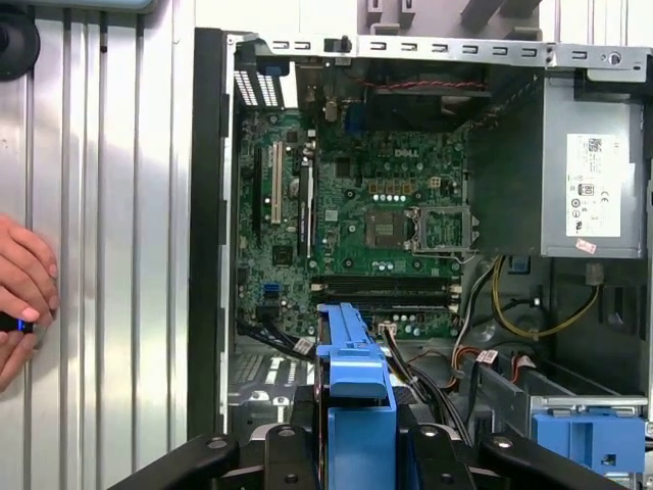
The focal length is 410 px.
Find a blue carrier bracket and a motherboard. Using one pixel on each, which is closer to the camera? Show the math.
Blue carrier bracket: at (361, 436), depth ≈ 12.5 cm
Motherboard: at (357, 218), depth ≈ 44.1 cm
Depths: 12.5 < 44.1
Answer: blue carrier bracket
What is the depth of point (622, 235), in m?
0.31
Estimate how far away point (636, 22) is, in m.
0.47
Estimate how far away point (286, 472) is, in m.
0.09
